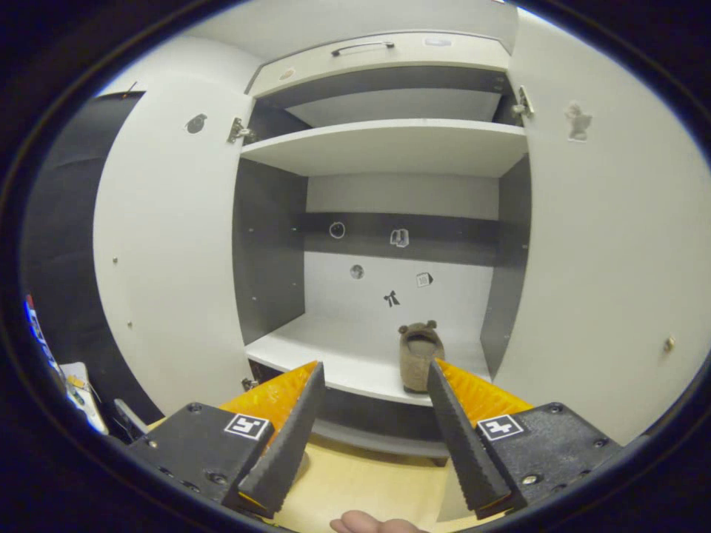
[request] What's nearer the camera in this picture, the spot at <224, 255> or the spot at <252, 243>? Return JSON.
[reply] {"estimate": "spot at <224, 255>"}
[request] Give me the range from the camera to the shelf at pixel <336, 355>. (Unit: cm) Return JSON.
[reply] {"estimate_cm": 44.9}
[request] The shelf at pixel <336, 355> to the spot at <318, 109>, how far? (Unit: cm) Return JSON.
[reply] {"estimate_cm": 62.2}
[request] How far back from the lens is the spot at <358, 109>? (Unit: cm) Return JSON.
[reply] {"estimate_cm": 42.7}
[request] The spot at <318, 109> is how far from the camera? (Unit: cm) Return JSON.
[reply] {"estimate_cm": 43.5}
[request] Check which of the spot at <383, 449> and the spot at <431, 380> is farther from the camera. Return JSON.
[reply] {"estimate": "spot at <383, 449>"}
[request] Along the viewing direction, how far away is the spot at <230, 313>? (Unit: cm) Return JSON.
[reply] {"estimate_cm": 40.0}
